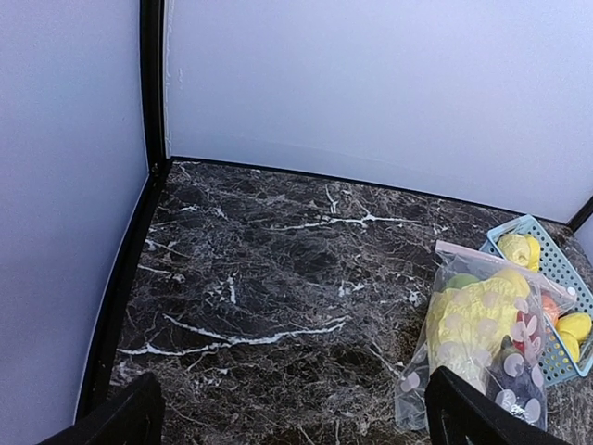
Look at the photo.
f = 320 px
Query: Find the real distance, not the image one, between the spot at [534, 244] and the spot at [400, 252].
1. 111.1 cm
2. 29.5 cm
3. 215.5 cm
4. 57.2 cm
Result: 2
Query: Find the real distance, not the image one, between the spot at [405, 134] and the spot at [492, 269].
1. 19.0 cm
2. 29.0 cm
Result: 2
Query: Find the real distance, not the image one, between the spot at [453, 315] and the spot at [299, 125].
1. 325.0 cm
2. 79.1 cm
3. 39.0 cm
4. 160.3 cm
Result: 3
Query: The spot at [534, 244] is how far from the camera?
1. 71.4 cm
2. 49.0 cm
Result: 2
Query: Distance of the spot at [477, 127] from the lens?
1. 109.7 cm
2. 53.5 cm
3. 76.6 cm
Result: 2
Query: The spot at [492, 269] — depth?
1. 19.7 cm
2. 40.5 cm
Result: 2
